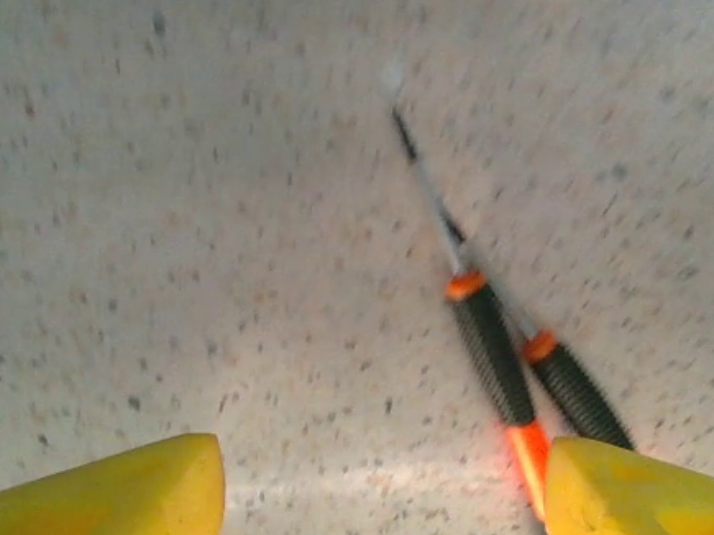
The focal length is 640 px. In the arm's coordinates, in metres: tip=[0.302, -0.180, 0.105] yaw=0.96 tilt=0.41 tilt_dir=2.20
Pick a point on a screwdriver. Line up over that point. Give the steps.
Screwdriver: pixel (475, 304)
Where the gripper would land: (339, 327)
Offset right in the picture ≈ 0.037 m
Offset up in the picture ≈ 0.008 m
Picture right, in the arm's axes = (cos(yaw), sin(yaw)) = (cos(0.96), sin(0.96)) = (0.574, 0.819)
Picture up, in the arm's axes = (-sin(yaw), cos(yaw)) = (-0.819, 0.574)
Move = offset right × picture right + offset up × picture up = 0.037 × (0.574, 0.819) + 0.008 × (-0.819, 0.574) = (0.015, 0.035) m
New position = tip + move = (0.302, -0.180) + (0.015, 0.035) = (0.317, -0.145) m
Distance to move = √(0.015² + 0.035²) = 0.038 m
Lined up before moving (within 0.02 m)? 0.038 ≥ 0.02, so no
